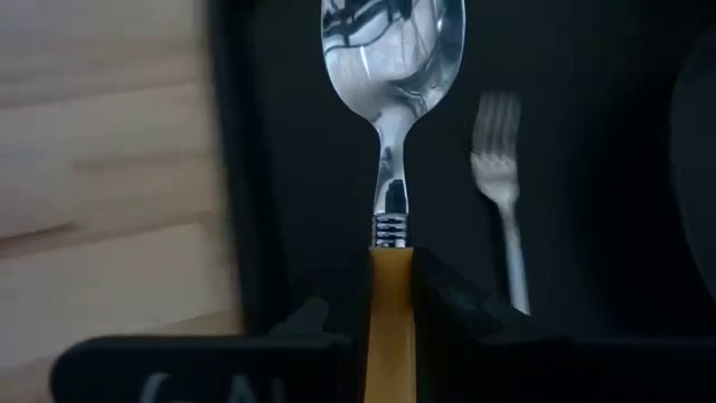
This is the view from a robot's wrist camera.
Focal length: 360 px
Input: Quick one: depth of the point at column 363, row 301? Give it in centimeters. A rough figure will do. Leave out the unit.
Output: 7
Input: is there an orange-handled spoon here
True or false?
Output: true
Input: How far does the point at column 97, row 218 lie from the point of view of this shot? Give it in centimeters. A rough figure will do. Leave out the unit.
Output: 16
